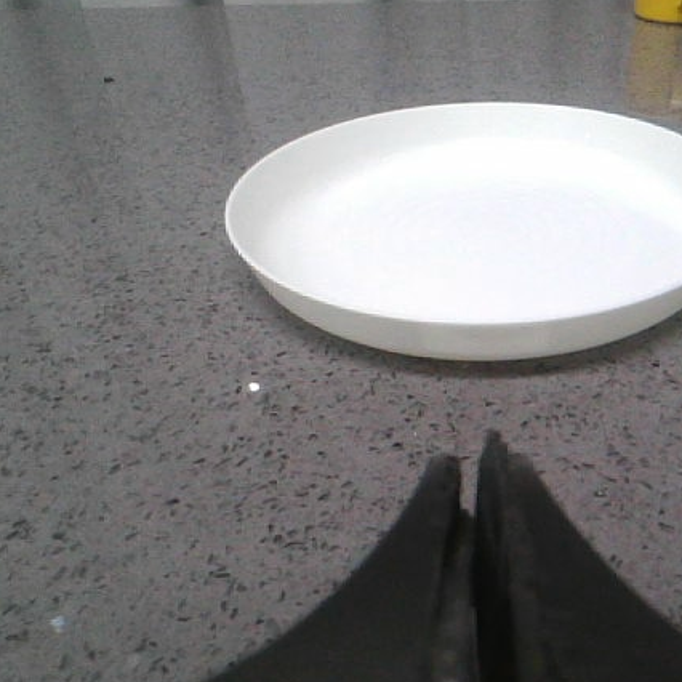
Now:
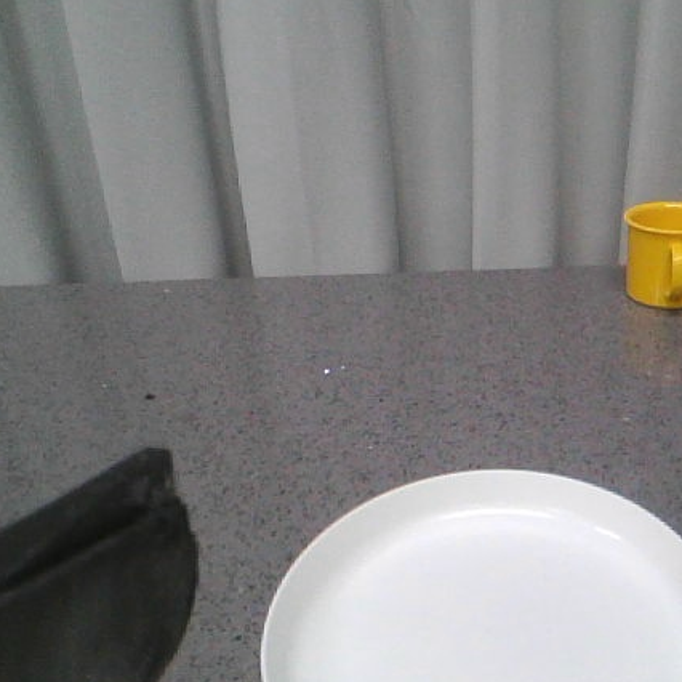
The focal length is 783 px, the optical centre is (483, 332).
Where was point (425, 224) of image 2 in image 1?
out of view
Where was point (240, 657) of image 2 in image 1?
[206, 245]
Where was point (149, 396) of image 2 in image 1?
[108, 79]
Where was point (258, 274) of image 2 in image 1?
[228, 3]
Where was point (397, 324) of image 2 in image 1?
[381, 35]
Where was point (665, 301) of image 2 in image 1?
[675, 14]
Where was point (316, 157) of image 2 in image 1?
out of view
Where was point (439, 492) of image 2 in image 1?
[425, 124]
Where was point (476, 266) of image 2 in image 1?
out of view
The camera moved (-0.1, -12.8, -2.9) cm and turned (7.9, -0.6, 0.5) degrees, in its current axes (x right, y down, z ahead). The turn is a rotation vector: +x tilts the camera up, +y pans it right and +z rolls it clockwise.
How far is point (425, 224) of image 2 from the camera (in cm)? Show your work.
In image 1: out of view, so can't triangulate
Estimated depth ≈ 72.3 cm
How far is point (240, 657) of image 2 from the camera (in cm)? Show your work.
In image 1: (206, 245)
Lens distortion: small
With the camera's turn undone = (206, 245) rotated by (-7.9, 0.6, -0.5) degrees = (216, 356)
Shift in y = 356 − 657 = -301 px
Pixels from centre = 356 − 332 = 24 px
Depth = (focal length × move down − pixels from centre × move ahead) ÷ shift = (783 × (-12.8) − 24 × (-2.9)) ÷ (-301) = (-10022.4 − (-69.6)) ÷ (-301) = -9952.8 ÷ (-301) = 33.1 cm
